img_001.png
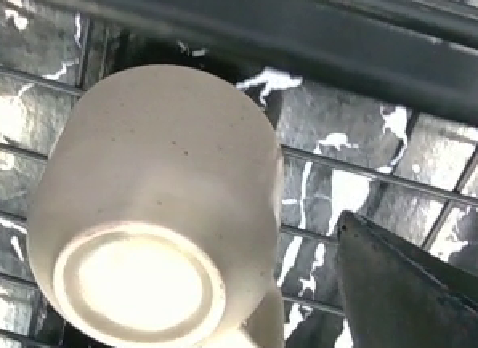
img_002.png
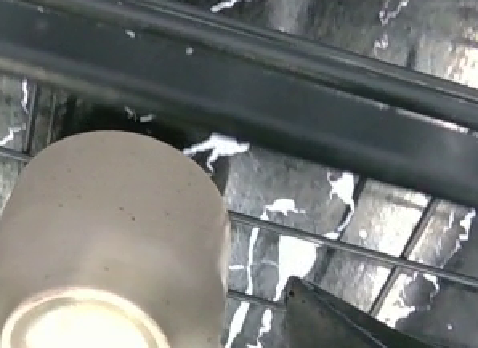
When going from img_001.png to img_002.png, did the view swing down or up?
up
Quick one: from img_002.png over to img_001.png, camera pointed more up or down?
down
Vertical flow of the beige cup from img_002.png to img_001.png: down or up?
up
